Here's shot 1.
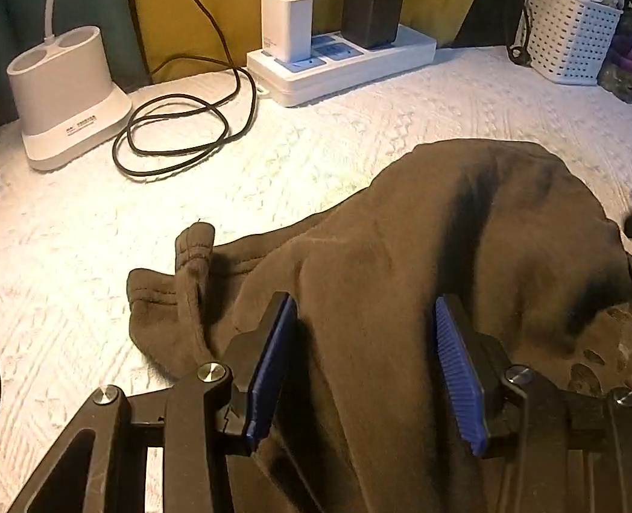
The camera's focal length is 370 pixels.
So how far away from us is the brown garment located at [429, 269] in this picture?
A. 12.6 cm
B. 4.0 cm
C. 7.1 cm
A
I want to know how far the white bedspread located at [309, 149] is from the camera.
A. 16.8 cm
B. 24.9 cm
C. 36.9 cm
B
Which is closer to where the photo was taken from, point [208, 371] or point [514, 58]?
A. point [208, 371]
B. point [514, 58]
A
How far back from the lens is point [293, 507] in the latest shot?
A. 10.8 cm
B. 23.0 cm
A
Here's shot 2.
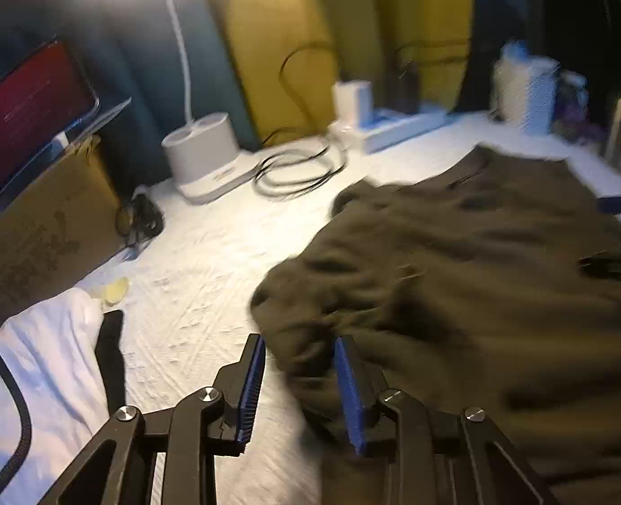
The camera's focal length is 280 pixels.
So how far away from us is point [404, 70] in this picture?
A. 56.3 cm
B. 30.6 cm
B
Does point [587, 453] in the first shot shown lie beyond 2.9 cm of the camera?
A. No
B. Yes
B
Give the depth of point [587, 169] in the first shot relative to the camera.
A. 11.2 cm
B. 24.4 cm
B
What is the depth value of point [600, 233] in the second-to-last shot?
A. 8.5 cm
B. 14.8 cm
B
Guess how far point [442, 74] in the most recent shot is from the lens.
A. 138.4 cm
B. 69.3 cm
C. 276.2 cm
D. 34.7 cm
D
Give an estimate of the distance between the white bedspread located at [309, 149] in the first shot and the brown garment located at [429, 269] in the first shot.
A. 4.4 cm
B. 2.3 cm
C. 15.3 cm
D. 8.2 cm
C
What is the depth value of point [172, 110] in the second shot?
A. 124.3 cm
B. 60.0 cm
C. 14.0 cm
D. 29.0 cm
D
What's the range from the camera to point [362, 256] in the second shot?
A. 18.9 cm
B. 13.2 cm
A
